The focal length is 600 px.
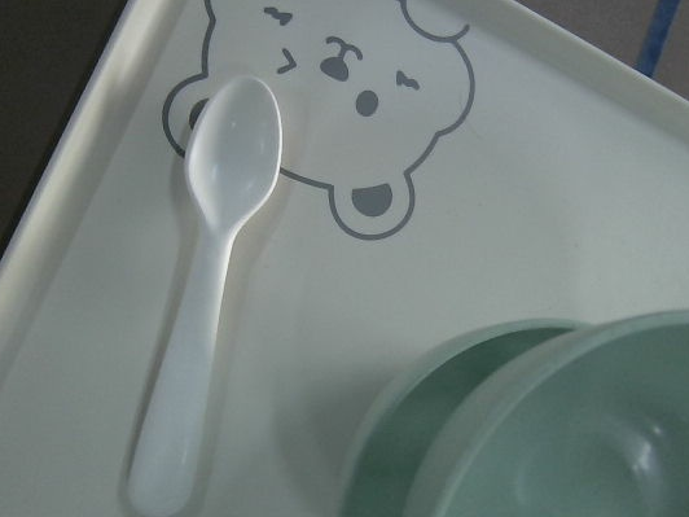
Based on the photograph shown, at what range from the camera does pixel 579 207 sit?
0.255 m

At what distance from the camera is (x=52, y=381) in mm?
210

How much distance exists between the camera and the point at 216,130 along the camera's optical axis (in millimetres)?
214

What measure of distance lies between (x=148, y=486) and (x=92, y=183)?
10.8 cm

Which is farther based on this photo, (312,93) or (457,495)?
(312,93)

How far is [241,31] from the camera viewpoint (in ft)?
0.736

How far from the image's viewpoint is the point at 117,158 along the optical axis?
215mm

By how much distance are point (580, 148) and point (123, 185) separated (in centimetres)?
18.5

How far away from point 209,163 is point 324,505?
0.136 metres

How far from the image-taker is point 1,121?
0.687ft

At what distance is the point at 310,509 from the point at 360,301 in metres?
0.081

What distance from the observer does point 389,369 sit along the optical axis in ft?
0.776

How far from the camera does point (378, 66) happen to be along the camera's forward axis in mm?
236

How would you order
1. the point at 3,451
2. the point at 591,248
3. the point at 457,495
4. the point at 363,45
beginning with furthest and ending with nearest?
1. the point at 591,248
2. the point at 363,45
3. the point at 3,451
4. the point at 457,495

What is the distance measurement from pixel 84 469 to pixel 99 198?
3.74 inches

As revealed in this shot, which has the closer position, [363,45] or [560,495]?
[560,495]

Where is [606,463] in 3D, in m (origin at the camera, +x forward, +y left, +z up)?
(0.201, -0.088, -0.068)

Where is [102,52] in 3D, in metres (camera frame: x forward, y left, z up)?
(0.216, 0.086, 0.074)

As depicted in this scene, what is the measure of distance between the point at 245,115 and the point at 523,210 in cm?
11.9

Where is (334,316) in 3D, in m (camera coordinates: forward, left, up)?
(0.232, 0.004, -0.022)

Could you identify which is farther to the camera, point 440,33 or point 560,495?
point 440,33

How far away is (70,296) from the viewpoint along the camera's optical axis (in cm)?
21.1

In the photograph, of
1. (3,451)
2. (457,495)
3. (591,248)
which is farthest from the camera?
(591,248)
